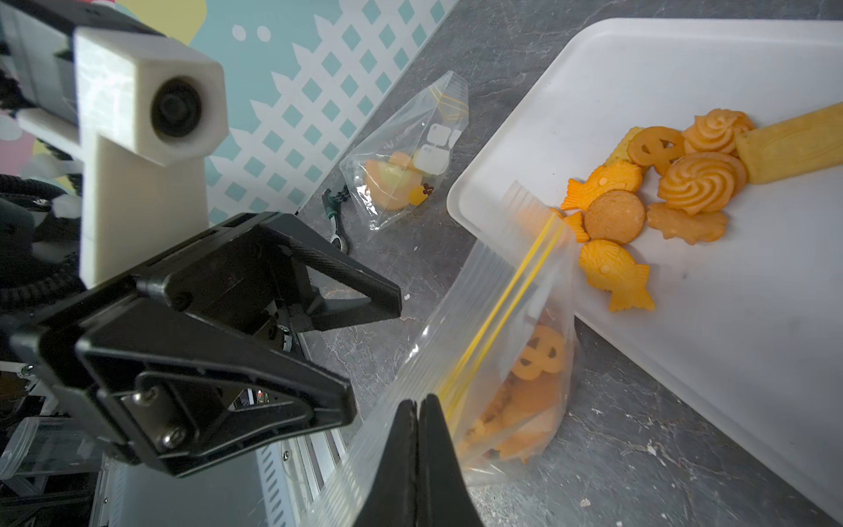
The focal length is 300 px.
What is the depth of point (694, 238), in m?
0.207
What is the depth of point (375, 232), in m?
0.415
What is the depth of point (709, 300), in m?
0.204
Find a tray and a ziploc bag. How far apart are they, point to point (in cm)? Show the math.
Tray: pixel (739, 341), depth ~ 18.9 cm
Ziploc bag: pixel (393, 169), depth ~ 35.1 cm
Difference in the image plane ~ 27.5 cm
Depth difference = 35.1 - 18.9 = 16.2 cm
Total distance = sqrt(difference in the image plane**2 + depth difference**2) = sqrt(27.5**2 + 16.2**2) = 31.9 cm
